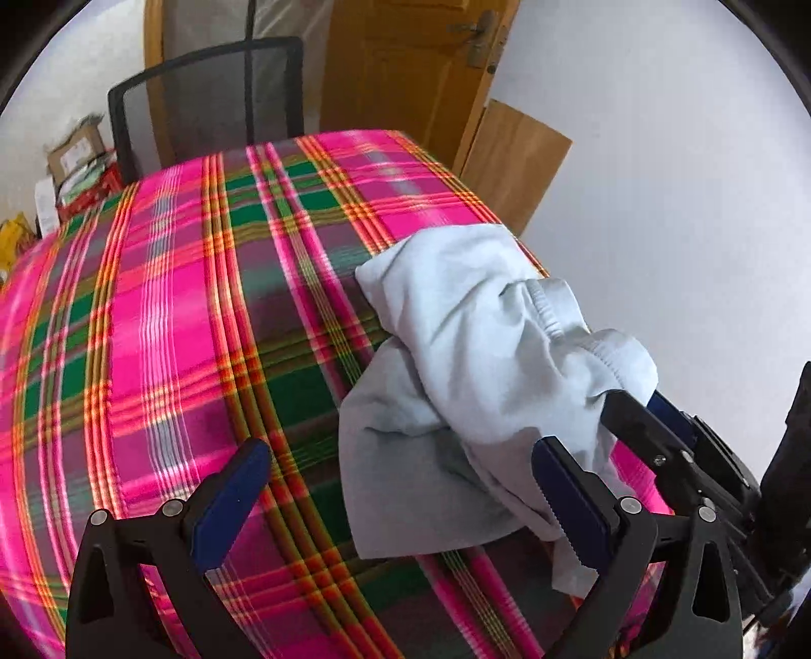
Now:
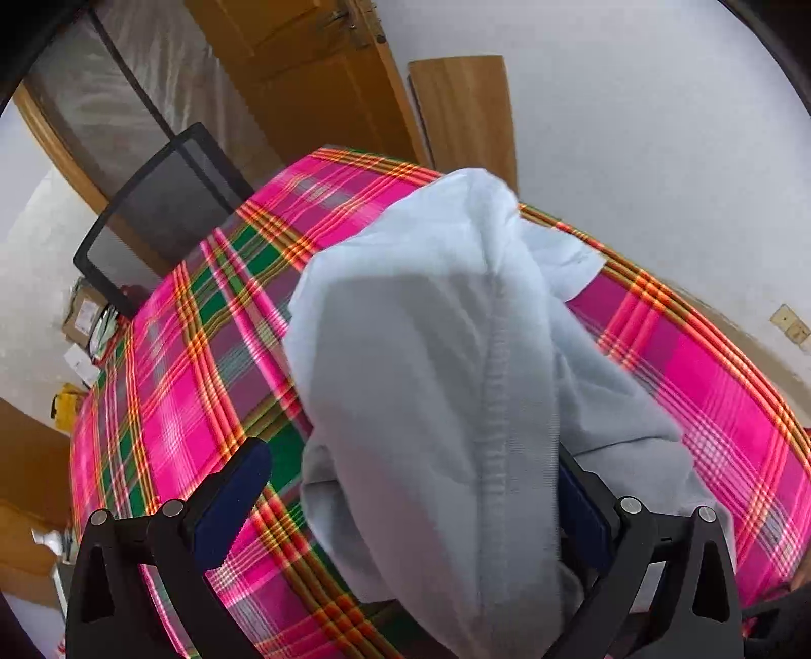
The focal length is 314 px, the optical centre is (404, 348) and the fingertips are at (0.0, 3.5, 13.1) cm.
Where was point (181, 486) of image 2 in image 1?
[148, 381]
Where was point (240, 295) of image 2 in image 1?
[285, 220]
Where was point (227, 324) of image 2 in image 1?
[263, 240]
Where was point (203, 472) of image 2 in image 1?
[186, 377]
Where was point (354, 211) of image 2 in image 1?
[421, 208]
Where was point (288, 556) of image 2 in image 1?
[277, 497]
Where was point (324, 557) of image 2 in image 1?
[326, 506]
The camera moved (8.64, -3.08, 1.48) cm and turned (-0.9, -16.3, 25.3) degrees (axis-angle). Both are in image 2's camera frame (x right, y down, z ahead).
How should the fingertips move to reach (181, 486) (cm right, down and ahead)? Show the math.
In image 1: (148, 381)
Lens distortion: too large to triangulate
Depth: about 19.8 cm
Right of the camera: about -19.1 cm
Down from the camera: about 11.8 cm
Offset = (right, down, depth) - fingertips = (-19.1, 11.8, 19.8) - (0.0, 3.5, 13.1) = (-19.1, 8.3, 6.7) cm
Between the fingers? no
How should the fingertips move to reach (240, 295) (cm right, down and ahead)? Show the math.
In image 1: (285, 220)
Lens distortion: noticeable, but triangulation still works here
Corrected for the turn = (285, 220) rotated by (0.9, 16.3, -25.3) degrees = (337, 265)
Parallax in x = 337 - 240 = 97 px
Pixels from centre = 337 - 404 = -67 px
Depth = (focal length * move right - pixels from centre * move ahead) / parallax = (314 * 8.64 - (-67) * 1.48) / 97 = (2712.96 - (-99.16)) / 97 = 2812.12 / 97 = 29.0 cm
Right of the camera: about -17.0 cm
Down from the camera: about -5.5 cm
Offset = (right, down, depth) - fingertips = (-17.0, -5.5, 29.0) - (0.0, 3.5, 13.1) = (-17.0, -9.0, 15.9) cm
Between the fingers? no
